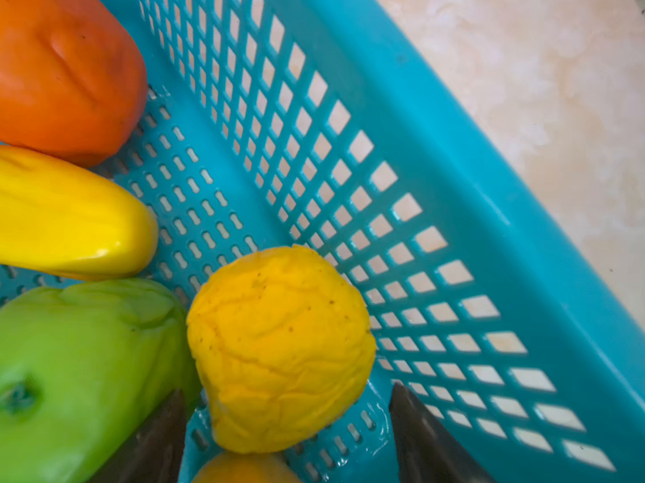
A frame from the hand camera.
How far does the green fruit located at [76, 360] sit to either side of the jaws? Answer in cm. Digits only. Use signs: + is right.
-5.2

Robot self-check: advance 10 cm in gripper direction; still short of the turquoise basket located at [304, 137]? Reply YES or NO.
NO

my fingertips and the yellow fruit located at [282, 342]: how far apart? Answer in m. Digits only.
0.027

